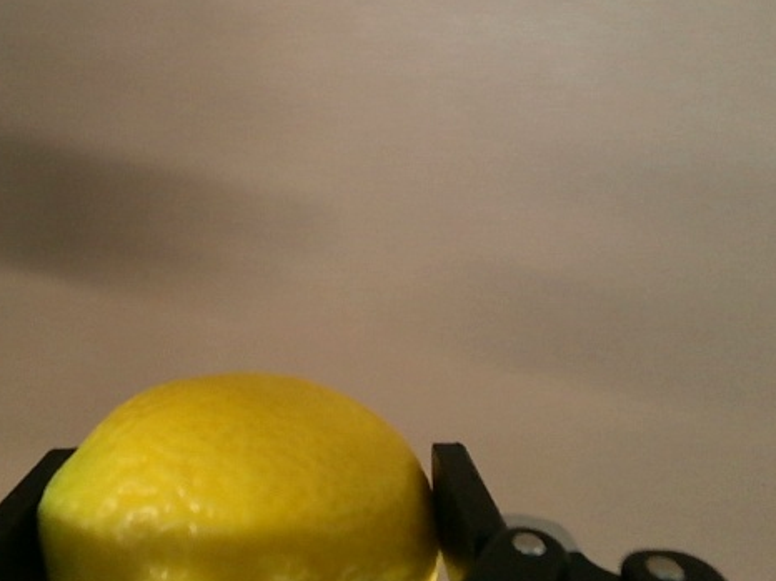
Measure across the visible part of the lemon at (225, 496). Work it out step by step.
Physical size ~ 7.9 cm
Opposite edges: (44, 496), (430, 496)
Size in pixels = 430 - 44 = 386 px
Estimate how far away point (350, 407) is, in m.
0.142
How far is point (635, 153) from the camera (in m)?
0.342
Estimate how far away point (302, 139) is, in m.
0.329
